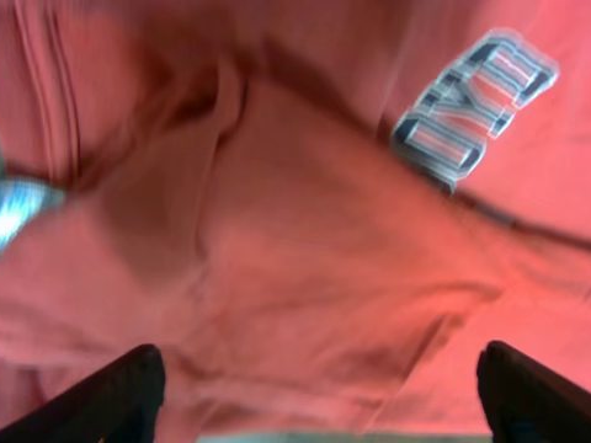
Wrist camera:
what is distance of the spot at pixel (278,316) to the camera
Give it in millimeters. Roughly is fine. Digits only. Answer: 180
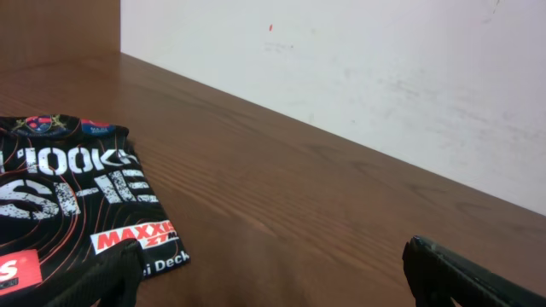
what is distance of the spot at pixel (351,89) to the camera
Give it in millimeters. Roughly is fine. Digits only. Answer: 569
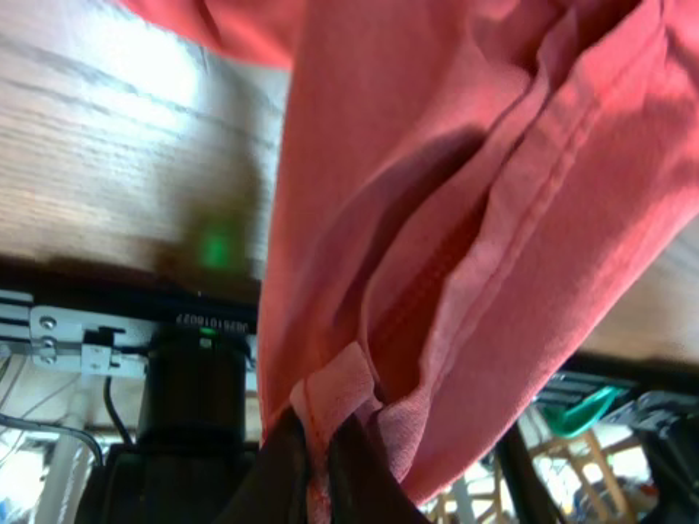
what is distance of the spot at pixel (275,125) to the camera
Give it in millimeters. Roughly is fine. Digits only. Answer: 225
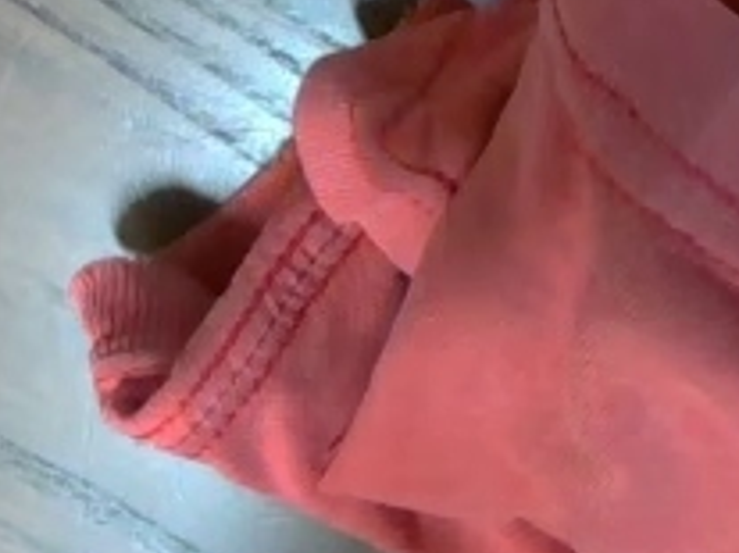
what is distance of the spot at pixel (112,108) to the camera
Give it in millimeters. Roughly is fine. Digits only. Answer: 181
